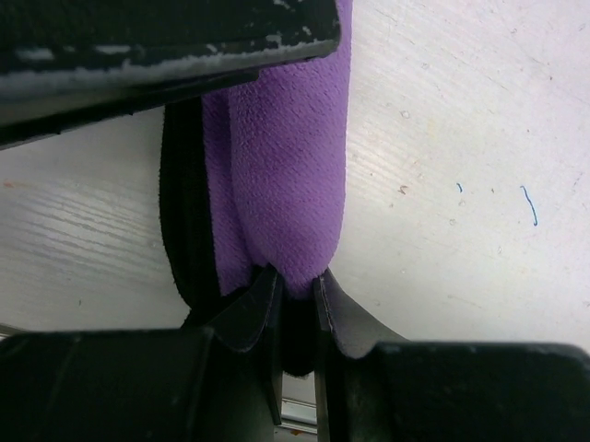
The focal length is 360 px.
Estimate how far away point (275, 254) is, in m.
0.131
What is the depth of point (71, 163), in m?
0.144
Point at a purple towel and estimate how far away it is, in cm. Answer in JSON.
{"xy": [275, 129], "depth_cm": 12.6}
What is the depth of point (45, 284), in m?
0.147
